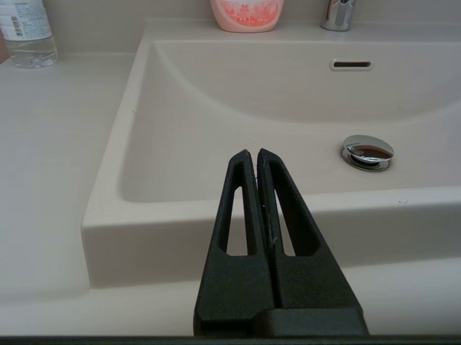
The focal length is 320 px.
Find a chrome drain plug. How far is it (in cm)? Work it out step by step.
Pixel: (368, 152)
Edges: (342, 145), (391, 161)
Span in the image = sqrt((391 - 342)^2 + (161 - 145)^2) = 52 px
True span ≈ 6.5 cm
Distance from the camera = focal length * true span / span in the image = 320 * 6.5 / 52 = 40.0 cm
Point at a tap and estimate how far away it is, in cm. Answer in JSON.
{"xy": [338, 13], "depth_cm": 47.9}
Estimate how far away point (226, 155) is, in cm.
38.6
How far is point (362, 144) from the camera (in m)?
0.432
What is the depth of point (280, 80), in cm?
45.8
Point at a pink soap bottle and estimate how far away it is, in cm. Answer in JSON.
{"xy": [247, 14], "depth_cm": 44.6}
